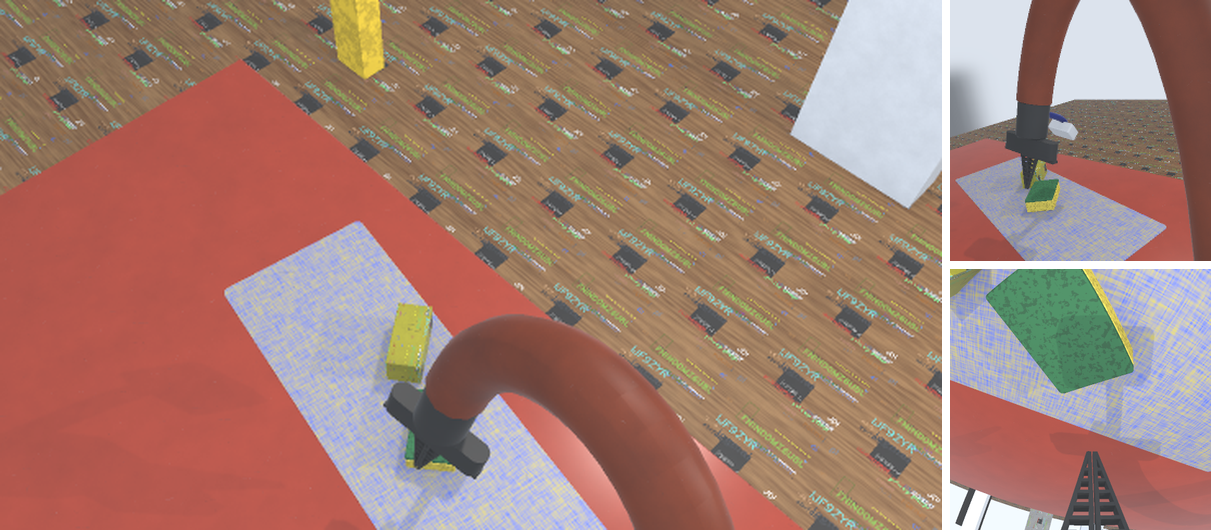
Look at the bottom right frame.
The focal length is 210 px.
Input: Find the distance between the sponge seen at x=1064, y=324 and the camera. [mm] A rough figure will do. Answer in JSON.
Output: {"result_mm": 115}
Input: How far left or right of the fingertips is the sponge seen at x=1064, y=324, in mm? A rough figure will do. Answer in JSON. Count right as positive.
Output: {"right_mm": -19}
